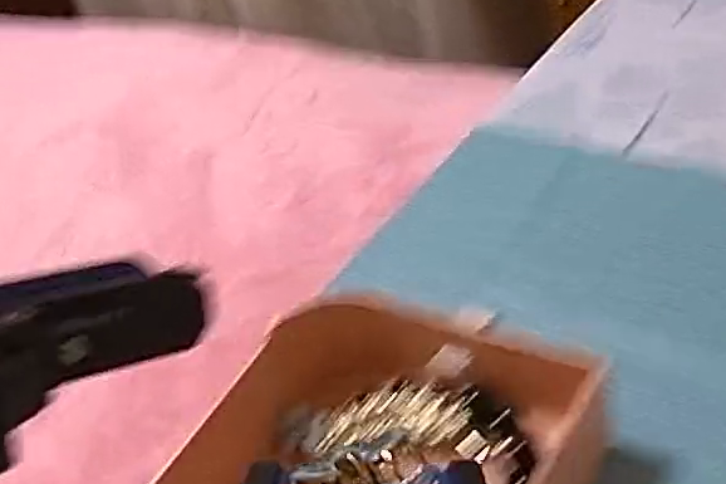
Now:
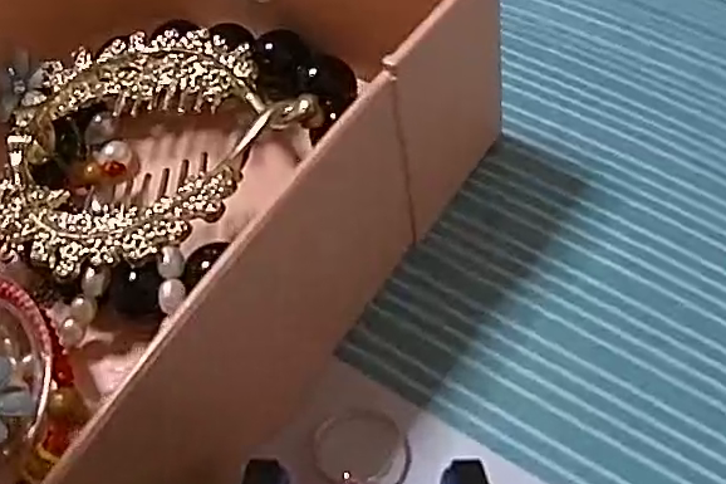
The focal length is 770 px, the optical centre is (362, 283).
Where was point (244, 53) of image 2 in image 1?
[455, 409]
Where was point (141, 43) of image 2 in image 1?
[386, 400]
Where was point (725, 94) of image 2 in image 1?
out of view
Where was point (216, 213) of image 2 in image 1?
out of view
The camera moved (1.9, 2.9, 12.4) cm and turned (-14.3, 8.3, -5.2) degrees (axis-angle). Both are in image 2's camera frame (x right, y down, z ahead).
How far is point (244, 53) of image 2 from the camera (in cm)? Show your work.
Same point in image 1: (455, 409)
Lens distortion: too large to triangulate
Depth: about 17.2 cm
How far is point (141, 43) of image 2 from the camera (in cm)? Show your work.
Same point in image 1: (386, 400)
Lens distortion: too large to triangulate
Depth: about 18.2 cm
